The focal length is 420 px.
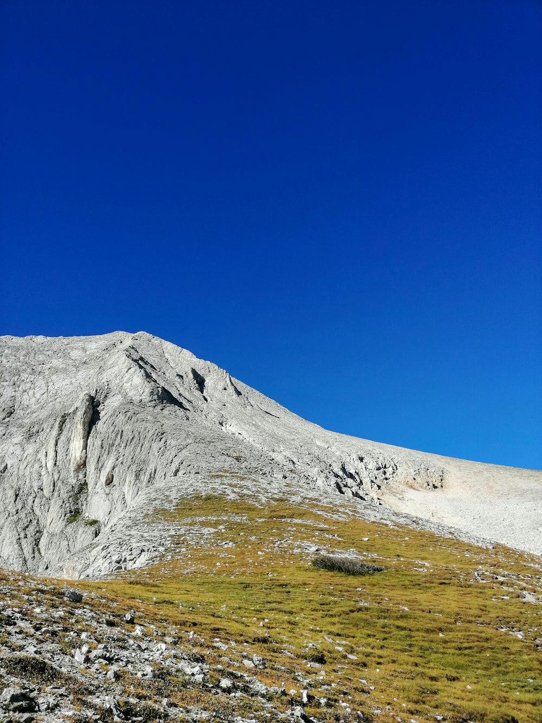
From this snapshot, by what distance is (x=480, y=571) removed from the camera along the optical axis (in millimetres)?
40281

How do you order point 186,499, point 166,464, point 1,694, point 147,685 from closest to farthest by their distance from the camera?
point 1,694 < point 147,685 < point 186,499 < point 166,464

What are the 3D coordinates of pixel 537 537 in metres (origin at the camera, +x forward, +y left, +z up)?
(79.94, -50.68, -33.45)

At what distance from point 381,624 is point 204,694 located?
60.1 feet

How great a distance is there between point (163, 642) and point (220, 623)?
22.2ft

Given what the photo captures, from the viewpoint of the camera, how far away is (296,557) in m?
41.1

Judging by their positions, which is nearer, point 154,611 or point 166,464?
point 154,611

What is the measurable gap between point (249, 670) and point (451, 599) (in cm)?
2219

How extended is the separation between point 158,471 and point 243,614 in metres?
52.3

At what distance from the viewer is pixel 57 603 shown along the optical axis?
1928cm

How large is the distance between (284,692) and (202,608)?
12651 millimetres

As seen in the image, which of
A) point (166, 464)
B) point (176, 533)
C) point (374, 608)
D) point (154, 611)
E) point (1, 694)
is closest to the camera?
point (1, 694)

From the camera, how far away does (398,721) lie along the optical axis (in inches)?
640

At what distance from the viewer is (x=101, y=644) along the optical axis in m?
15.7

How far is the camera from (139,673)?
14102 millimetres

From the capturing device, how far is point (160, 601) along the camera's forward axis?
87.3ft

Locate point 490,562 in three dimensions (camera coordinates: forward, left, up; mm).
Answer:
(44188, -23068, -21048)

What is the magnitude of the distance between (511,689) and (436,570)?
1890cm

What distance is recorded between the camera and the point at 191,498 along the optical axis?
191ft

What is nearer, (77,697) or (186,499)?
(77,697)

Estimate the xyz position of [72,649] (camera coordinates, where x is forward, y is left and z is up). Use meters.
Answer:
(14.66, 6.90, -10.02)

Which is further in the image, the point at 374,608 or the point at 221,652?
the point at 374,608

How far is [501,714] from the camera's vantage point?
18.9m
